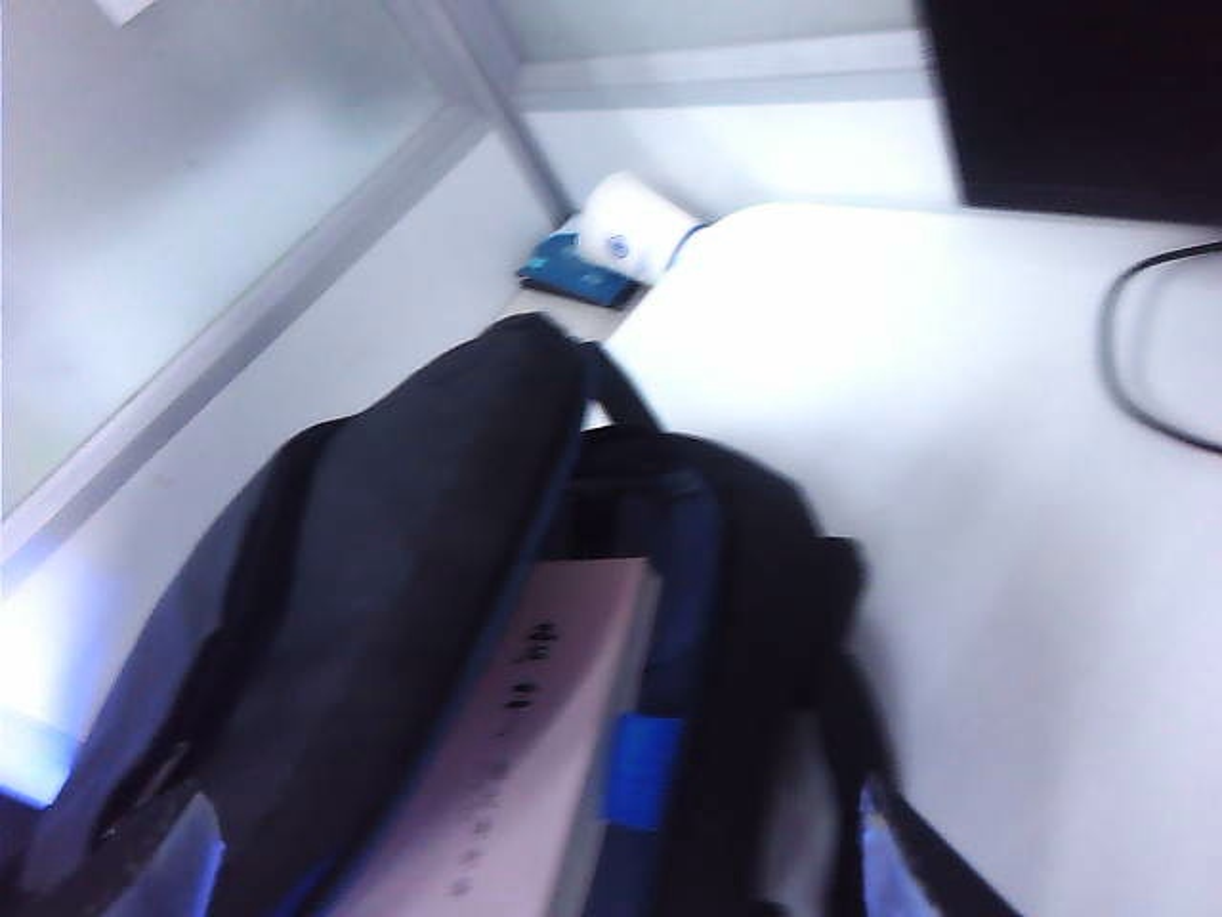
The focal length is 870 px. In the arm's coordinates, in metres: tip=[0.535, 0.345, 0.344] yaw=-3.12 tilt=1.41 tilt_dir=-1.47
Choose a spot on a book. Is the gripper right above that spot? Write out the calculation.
Book: at (556, 705)
Spot straight below the gripper: below the picture
Gap right in the picture ≈ -0.115 m
Gap up in the picture ≈ 0.153 m
Picture right, in the arm's axes = (cos(yaw), sin(yaw)) = (cos(-3.12), sin(-3.12)) = (-1.000, -0.022)
Picture up, in the arm's axes = (-sin(yaw), cos(yaw)) = (0.022, -1.000)
Move = gap right × picture right + gap up × picture up = -0.115 × (-1.000, -0.022) + 0.153 × (0.022, -1.000) = (0.118, -0.150) m
New position = tip + move = (0.535, 0.345) + (0.118, -0.150) = (0.653, 0.195) m
Length of the move = √(0.118² + (-0.150)²) = 0.191 m
Lined up (within 0.02 m)? 0.191 ≥ 0.02, so no
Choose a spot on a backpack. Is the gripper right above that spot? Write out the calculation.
Backpack: at (401, 537)
Spot straight below the gripper: below the picture
Gap right in the picture ≈ -0.128 m
Gap up in the picture ≈ 0.169 m
Picture right, in the arm's axes = (cos(yaw), sin(yaw)) = (cos(-3.12), sin(-3.12)) = (-1.000, -0.022)
Picture up, in the arm's axes = (-sin(yaw), cos(yaw)) = (0.022, -1.000)
Move = gap right × picture right + gap up × picture up = -0.128 × (-1.000, -0.022) + 0.169 × (0.022, -1.000) = (0.132, -0.166) m
New position = tip + move = (0.535, 0.345) + (0.132, -0.166) = (0.667, 0.179) m
Length of the move = √(0.132² + (-0.166)²) = 0.212 m
Lined up (within 0.02 m)? 0.212 ≥ 0.02, so no
